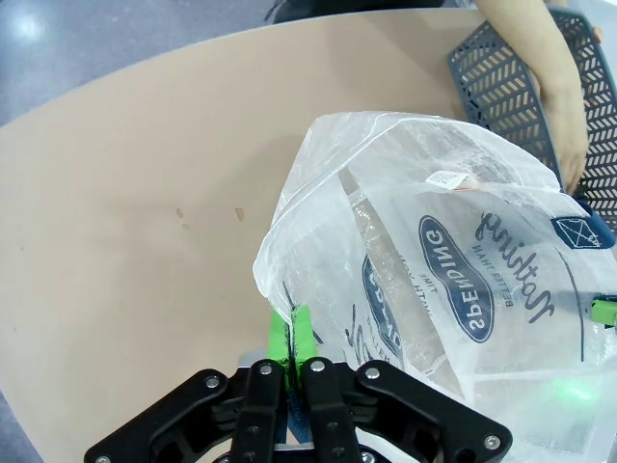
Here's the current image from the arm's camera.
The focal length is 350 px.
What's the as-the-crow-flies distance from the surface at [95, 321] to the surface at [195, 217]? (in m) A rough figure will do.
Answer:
0.15
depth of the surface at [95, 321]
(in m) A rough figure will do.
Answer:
0.31
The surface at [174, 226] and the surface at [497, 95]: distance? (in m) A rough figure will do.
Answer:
0.36
